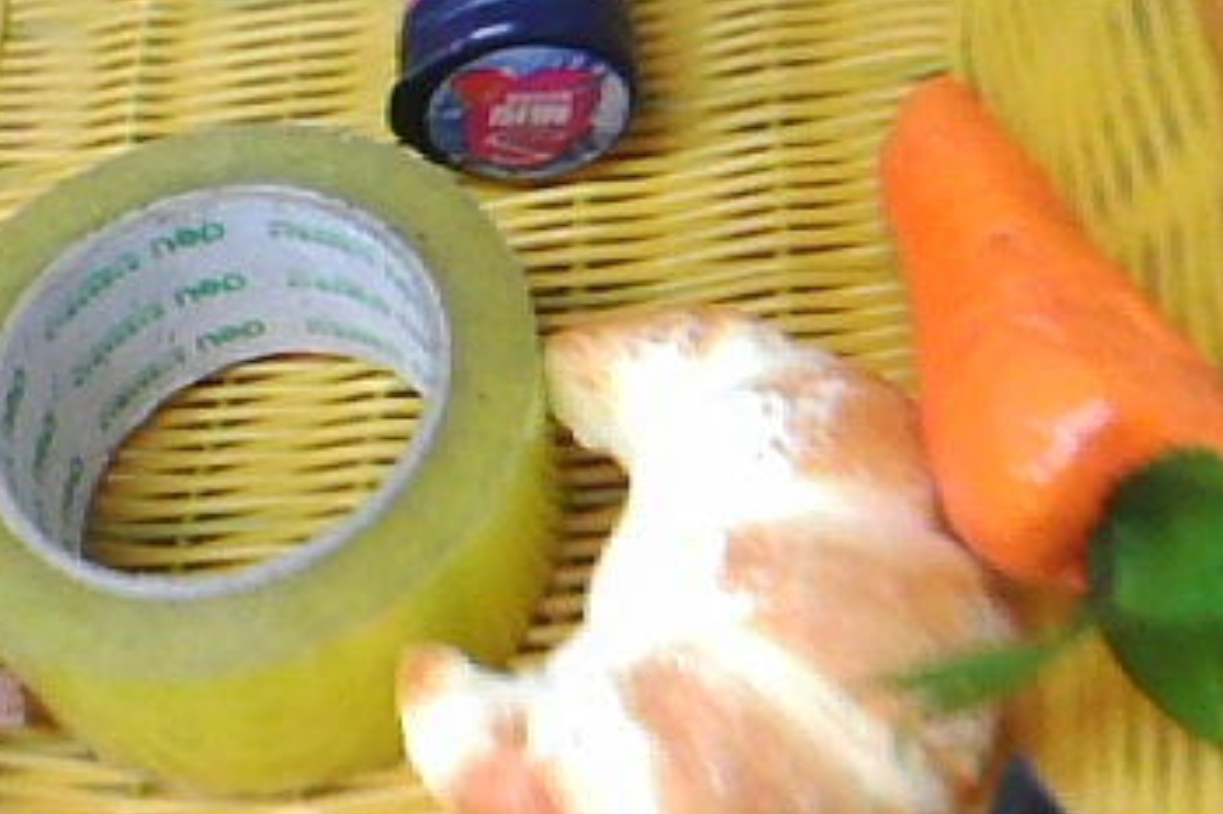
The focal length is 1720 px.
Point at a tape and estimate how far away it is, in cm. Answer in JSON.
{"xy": [197, 256], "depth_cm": 32.1}
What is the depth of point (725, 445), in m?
0.262
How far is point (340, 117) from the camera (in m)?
0.384
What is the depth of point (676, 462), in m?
0.266
